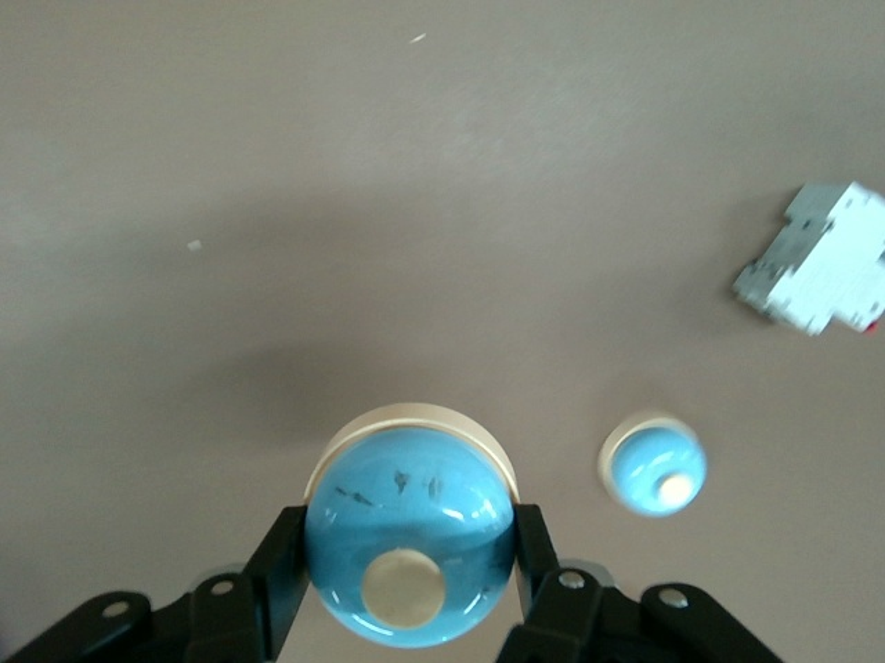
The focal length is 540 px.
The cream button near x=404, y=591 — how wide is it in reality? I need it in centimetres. 1.9 cm
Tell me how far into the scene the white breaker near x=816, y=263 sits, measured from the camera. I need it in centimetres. 29.7 cm
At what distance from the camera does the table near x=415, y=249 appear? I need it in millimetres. 312 mm
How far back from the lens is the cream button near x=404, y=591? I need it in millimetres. 124 mm
